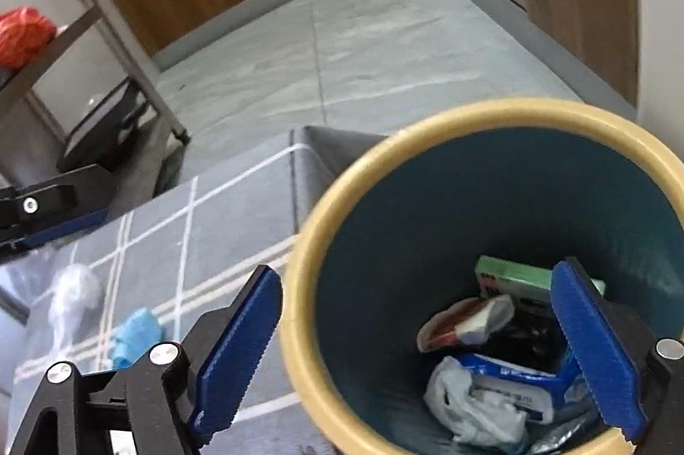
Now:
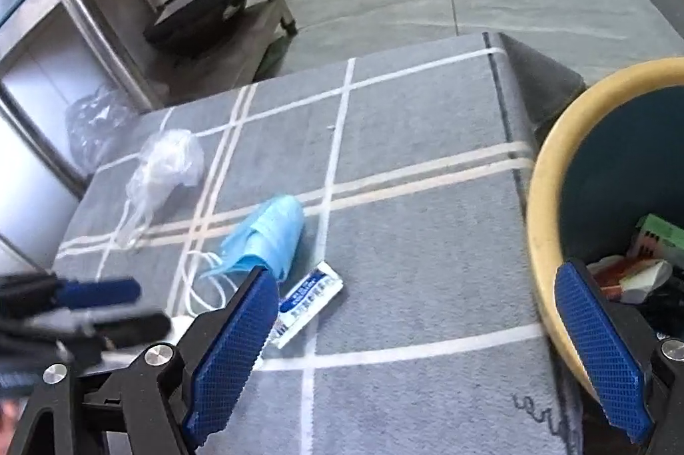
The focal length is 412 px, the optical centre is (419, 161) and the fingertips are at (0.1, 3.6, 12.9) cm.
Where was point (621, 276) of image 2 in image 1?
[459, 320]
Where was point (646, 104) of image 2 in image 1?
[412, 169]
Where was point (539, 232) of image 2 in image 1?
[288, 315]
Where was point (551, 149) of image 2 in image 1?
[303, 241]
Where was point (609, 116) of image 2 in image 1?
[368, 194]
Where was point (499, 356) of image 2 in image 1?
[289, 414]
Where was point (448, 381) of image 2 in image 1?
[257, 437]
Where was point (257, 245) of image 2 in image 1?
[121, 349]
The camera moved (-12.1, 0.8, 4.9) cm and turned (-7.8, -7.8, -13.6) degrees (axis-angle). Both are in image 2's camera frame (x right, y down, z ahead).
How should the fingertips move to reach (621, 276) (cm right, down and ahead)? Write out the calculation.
In image 1: (459, 320)
Lens distortion: too large to triangulate
Depth by eye ≈ 32.0 cm
Right of the camera ≈ 17.8 cm
Down from the camera ≈ 10.1 cm
Offset = (right, down, depth) - fingertips = (17.8, 10.1, 32.0) - (0.1, 3.6, 12.9) = (17.7, 6.5, 19.1) cm
Is that point where the fingertips would close? no
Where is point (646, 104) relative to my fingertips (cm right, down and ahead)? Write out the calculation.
In image 1: (412, 169)
Lens distortion: too large to triangulate
Depth by eye ≈ 25.5 cm
Right of the camera ≈ 15.9 cm
Down from the camera ≈ -4.0 cm
Offset = (right, down, depth) - fingertips = (15.9, -4.0, 25.5) - (0.1, 3.6, 12.9) = (15.8, -7.6, 12.6) cm
Is that point where the fingertips would close? no
